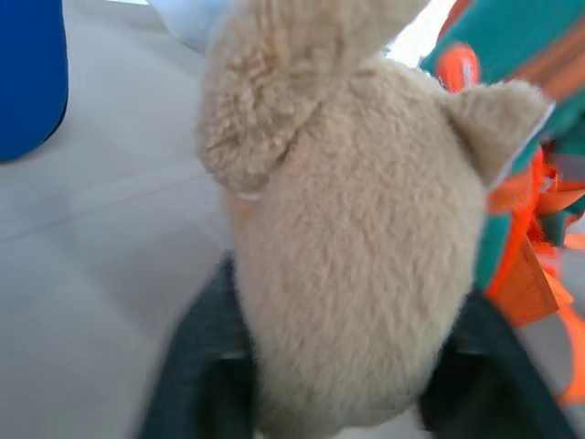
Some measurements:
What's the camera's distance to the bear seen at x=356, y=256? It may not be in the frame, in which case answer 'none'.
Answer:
It's 5.6 cm away.
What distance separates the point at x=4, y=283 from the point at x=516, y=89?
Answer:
They're about 19.7 cm apart.
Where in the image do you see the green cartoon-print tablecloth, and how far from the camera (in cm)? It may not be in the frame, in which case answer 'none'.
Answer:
none
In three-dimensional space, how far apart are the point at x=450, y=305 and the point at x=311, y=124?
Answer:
They're about 3.8 cm apart.
